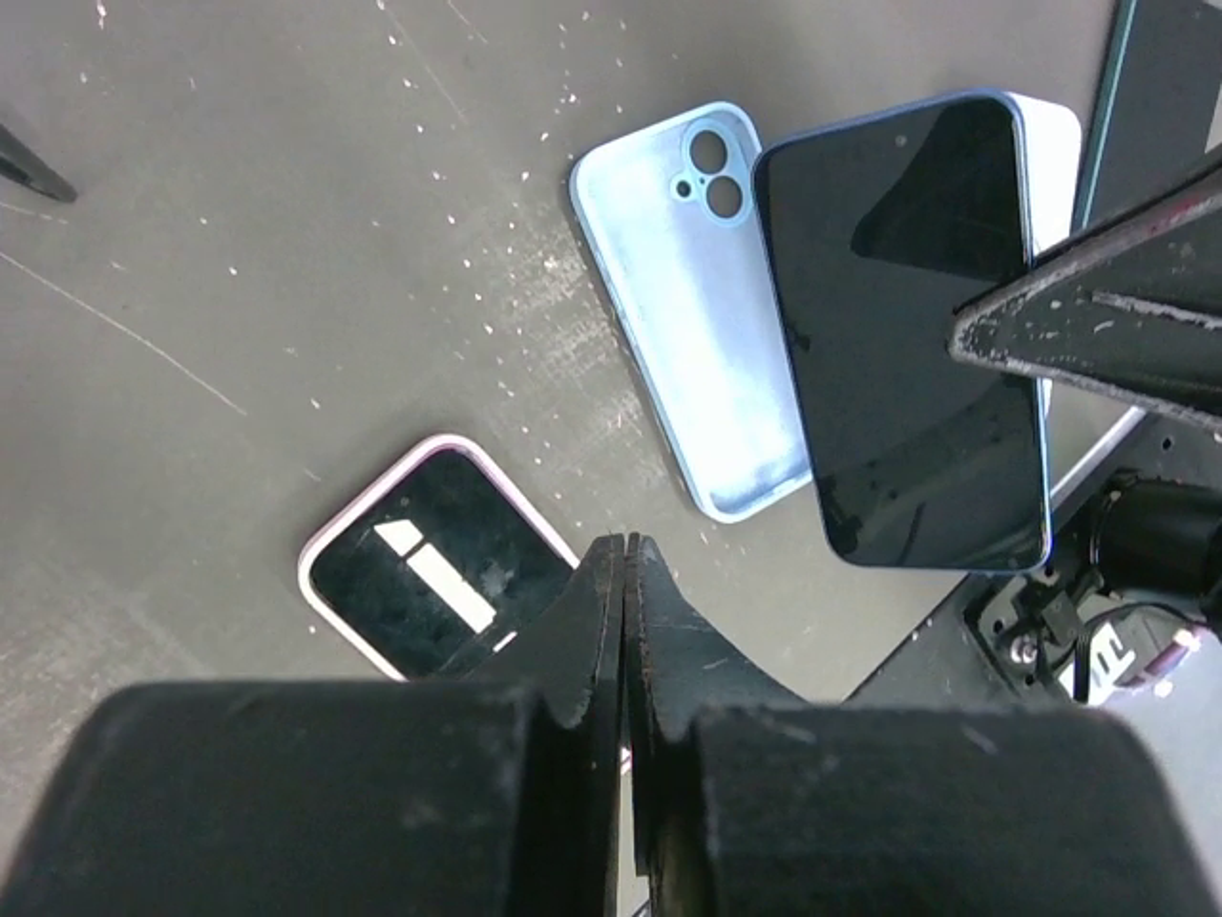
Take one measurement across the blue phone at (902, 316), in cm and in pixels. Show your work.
Actual size ≈ 14.3 cm
Opposite edges: (885, 113), (924, 568)
Size in the image = sqrt((924 - 885)^2 + (568 - 113)^2) = 457 px
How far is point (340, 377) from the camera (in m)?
0.251
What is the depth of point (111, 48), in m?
0.215
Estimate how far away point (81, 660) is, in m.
0.235
